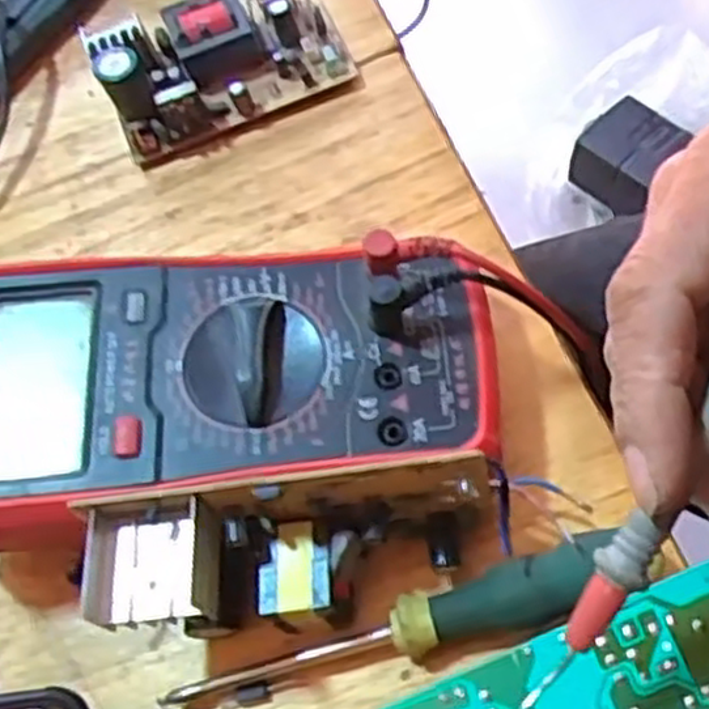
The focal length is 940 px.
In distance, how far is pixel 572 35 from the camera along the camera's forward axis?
1295 millimetres

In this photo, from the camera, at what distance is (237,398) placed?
30.4cm

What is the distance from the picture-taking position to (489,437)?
29.2 cm

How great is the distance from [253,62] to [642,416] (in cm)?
26.2

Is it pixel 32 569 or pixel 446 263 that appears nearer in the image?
pixel 446 263

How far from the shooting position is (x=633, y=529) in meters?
0.22

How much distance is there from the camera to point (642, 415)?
0.669 feet

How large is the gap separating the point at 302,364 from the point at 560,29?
112.7 centimetres

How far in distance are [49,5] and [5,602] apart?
9.94 inches

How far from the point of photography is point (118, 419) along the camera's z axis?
0.990 ft

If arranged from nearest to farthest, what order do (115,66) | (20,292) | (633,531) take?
(633,531) < (20,292) < (115,66)

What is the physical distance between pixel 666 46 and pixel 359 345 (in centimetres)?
78.8

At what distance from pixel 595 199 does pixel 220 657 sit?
0.74 m

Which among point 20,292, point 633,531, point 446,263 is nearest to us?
point 633,531

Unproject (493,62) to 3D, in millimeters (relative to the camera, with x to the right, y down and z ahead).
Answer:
(200, -418, 1315)

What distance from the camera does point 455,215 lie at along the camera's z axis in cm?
37.0

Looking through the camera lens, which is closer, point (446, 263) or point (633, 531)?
point (633, 531)

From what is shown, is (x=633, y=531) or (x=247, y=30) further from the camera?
(x=247, y=30)

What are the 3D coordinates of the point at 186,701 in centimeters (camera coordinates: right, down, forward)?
(-5.0, 10.6, 30.6)

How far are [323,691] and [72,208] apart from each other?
0.707 ft

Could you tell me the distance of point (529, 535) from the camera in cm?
31.4

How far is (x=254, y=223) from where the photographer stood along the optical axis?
38.3cm

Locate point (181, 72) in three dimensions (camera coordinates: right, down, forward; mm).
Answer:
(-70, -116, 396)
